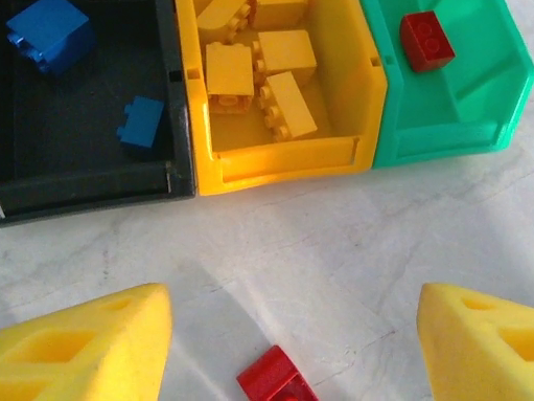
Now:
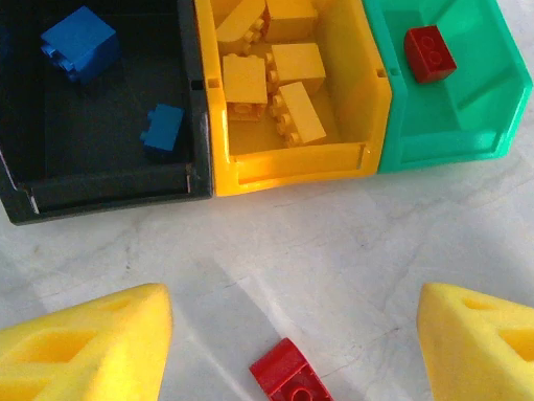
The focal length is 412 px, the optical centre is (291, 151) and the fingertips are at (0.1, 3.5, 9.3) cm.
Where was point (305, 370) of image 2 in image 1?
[296, 379]
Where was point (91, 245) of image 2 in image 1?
[65, 249]
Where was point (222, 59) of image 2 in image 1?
[204, 47]
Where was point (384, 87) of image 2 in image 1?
[378, 77]
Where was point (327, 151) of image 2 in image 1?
[318, 145]
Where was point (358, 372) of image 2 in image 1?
[353, 379]
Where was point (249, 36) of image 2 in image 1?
[234, 23]
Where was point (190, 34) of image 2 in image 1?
[168, 20]
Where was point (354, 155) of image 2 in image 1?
[347, 150]
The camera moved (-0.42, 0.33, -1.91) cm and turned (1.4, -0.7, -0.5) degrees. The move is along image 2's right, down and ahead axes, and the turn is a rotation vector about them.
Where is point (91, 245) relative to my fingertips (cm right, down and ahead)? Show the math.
Match in image 1: (65, 249)
Lens distortion: small
With the camera's turn undone = (65, 249) rotated by (-1.4, 0.7, 0.5) degrees = (69, 257)
Parallax in x = 69 - 91 = -22 px
Pixels from centre = 69 - 291 = -222 px
Depth = (focal length * move right - pixels from centre * move ahead) / parallax = (412 * (-0.42) - (-222) * (-1.91)) / (-22) = (-173.04 - 424.02) / (-22) = -597.06 / (-22) = 27.1 cm
Right of the camera ≈ -13.3 cm
Down from the camera ≈ 6.3 cm
From the fingertips = (right, down, depth) - fingertips = (-13.3, 6.3, 27.1) - (0.1, 3.5, 9.3) = (-13.4, 2.8, 17.8) cm
Would the fingertips close on that exact spot? no
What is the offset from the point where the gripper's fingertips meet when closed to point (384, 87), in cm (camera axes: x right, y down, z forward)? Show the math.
Match in image 1: (378, 77)
Lens distortion: small
With the camera's turn undone = (378, 77) rotated by (-1.4, 0.7, 0.5) degrees = (384, 88)
Parallax in y = 88 - 87 = 1 px, too small to triangulate
Depth by eye ≈ 27.6 cm
Right of the camera = (x - centre x) * depth / focal length = (384 - 291) * 27.6 / 412 = 6.2 cm
Down from the camera = (y - centre y) * depth / focal length = (87 - 151) * 27.6 / 412 = -4.3 cm
From the fingertips = (right, down, depth) - fingertips = (6.2, -4.3, 27.6) - (0.1, 3.5, 9.3) = (6.1, -7.8, 18.3) cm
Would the fingertips close on that exact spot? no
